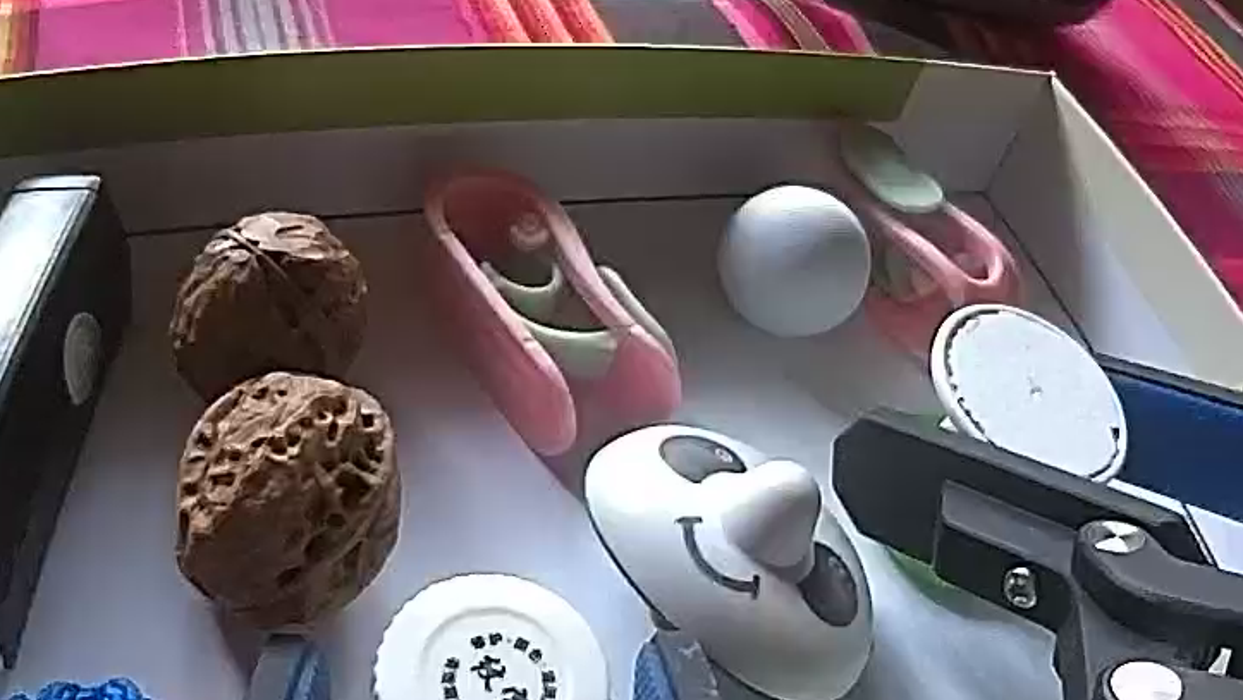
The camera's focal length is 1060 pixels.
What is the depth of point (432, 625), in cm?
11.8
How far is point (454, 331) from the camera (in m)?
0.165
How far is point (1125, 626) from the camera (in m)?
0.094
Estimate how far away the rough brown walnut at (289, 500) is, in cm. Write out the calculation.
Actual span ≈ 2.7 cm
Endpoints: (177, 500), (399, 500)
Apparent span = 399 - 177 = 222 px
Depth = focal length × actual span / apparent span = 1060 × 2.7 / 222 = 12.9 cm
